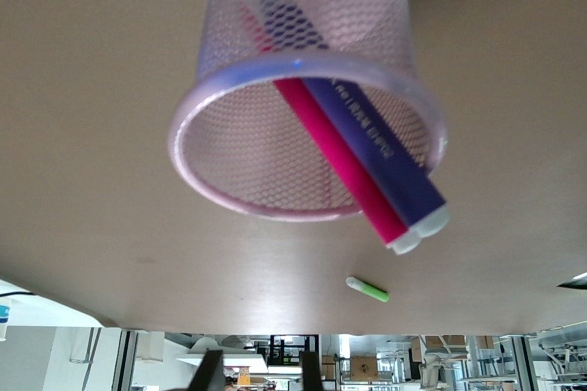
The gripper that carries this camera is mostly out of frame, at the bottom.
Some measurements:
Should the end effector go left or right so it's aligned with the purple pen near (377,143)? Right, judging by the image.
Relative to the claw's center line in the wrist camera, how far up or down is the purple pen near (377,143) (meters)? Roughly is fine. Should be 0.09 meters up.
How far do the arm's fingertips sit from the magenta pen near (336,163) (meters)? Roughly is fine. Approximately 0.09 meters.
